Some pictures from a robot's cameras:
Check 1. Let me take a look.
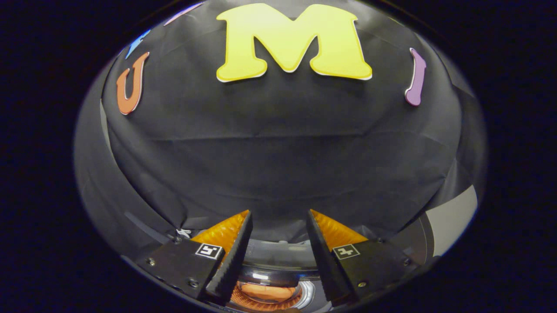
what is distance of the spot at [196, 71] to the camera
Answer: 0.236 metres
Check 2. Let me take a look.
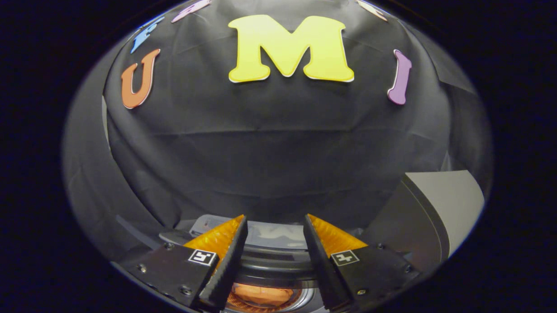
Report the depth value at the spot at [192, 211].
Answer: 0.726 metres
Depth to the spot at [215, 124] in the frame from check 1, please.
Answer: 0.337 metres
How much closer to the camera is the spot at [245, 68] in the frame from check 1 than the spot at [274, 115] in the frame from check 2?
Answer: 0.178 metres
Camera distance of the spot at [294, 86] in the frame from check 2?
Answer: 0.363 metres
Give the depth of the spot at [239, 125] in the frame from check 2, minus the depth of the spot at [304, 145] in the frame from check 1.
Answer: 0.061 metres
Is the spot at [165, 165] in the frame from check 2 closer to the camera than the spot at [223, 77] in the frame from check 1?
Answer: Nope
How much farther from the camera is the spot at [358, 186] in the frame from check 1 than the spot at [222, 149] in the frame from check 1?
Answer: 0.096 metres
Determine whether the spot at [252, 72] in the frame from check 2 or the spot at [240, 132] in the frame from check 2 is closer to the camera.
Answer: The spot at [252, 72] in the frame from check 2
